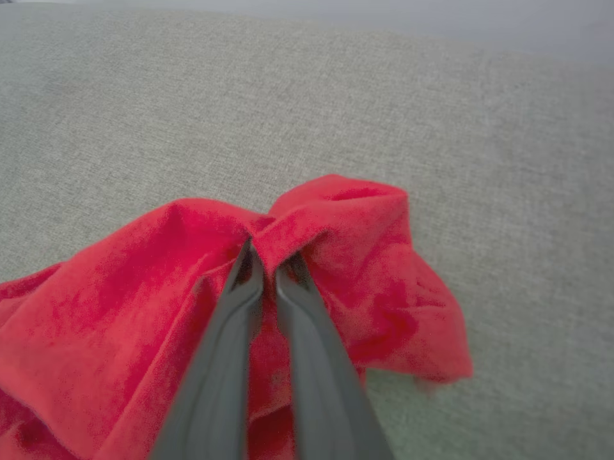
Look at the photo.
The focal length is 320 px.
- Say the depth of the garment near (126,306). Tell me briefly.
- The garment near (126,306) sits 11.5 cm from the camera.
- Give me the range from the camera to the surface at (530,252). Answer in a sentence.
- The surface at (530,252) appears at a camera distance of 13.9 cm.
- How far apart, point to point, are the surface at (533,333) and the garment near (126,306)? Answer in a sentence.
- distance from the surface at (533,333) to the garment near (126,306) is roughly 15.7 cm
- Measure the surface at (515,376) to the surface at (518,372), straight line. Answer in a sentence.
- The surface at (518,372) lies at a distance from the surface at (515,376) of about 0.2 cm.
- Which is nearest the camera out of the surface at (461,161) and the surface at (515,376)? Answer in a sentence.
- Between the surface at (461,161) and the surface at (515,376), the one that comes first in depth is the surface at (515,376).
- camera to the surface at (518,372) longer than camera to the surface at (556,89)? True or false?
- False.
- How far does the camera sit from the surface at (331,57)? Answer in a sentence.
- In camera coordinates, the surface at (331,57) has a depth of 20.3 cm.
